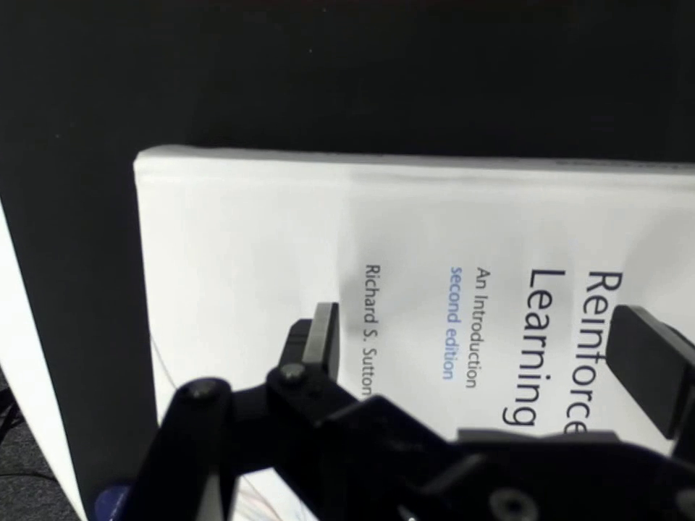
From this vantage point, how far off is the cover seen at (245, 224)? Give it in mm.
176 millimetres

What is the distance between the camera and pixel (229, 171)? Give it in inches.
6.7 inches

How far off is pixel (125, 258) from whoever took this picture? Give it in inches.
8.2 inches

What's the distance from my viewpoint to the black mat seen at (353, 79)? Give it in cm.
18.7 centimetres

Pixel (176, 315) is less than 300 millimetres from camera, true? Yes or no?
yes

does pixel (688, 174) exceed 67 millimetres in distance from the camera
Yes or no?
yes

